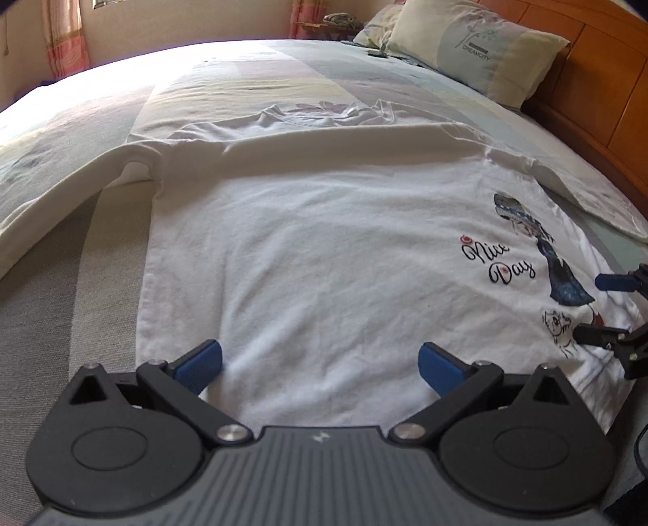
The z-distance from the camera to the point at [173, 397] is 69 millimetres.
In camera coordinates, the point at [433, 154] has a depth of 329 millimetres.
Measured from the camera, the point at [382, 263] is 197 millimetres away.
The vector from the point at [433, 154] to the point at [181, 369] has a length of 348 millimetres.
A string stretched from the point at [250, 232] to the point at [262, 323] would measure 71 millimetres.
